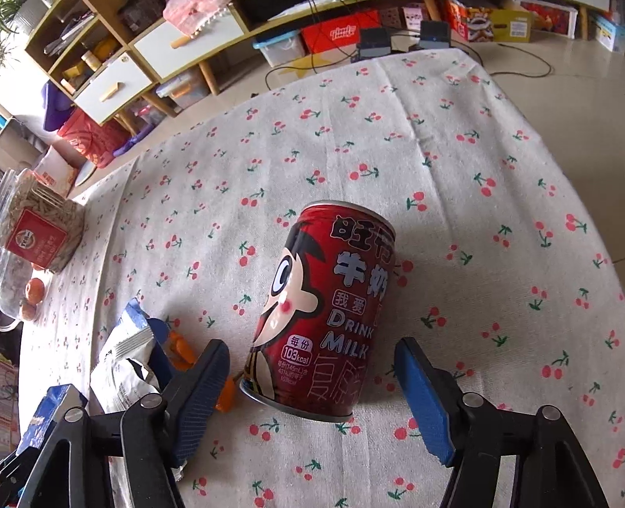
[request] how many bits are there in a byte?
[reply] eight bits
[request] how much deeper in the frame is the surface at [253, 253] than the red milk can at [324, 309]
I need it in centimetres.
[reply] ~7.6 cm.
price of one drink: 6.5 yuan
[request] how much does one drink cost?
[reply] 6.5 yuan
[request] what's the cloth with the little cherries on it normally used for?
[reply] covering a table
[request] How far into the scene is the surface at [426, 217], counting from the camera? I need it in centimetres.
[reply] ~14.5 cm.
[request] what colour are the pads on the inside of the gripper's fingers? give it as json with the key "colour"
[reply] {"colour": "blue"}
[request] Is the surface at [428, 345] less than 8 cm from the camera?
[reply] No.
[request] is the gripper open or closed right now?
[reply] open
